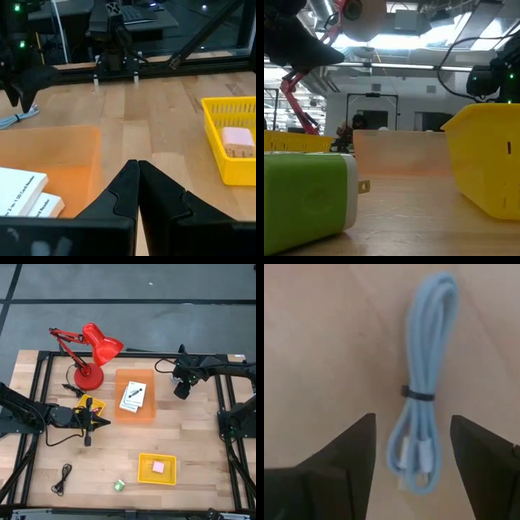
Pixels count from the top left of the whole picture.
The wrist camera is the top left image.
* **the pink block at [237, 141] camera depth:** 34 cm
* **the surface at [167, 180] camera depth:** 8 cm
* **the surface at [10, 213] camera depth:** 24 cm
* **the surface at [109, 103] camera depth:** 52 cm
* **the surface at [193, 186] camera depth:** 31 cm
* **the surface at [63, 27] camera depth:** 86 cm
